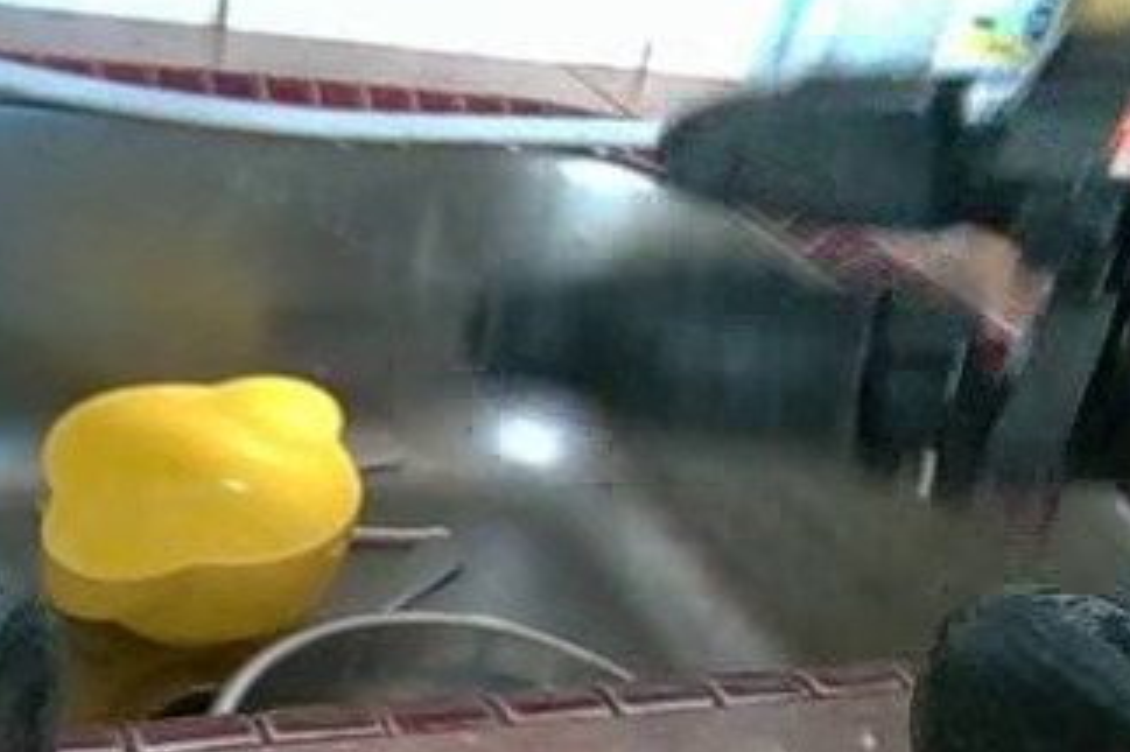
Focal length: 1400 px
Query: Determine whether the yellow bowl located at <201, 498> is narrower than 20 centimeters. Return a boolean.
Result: true
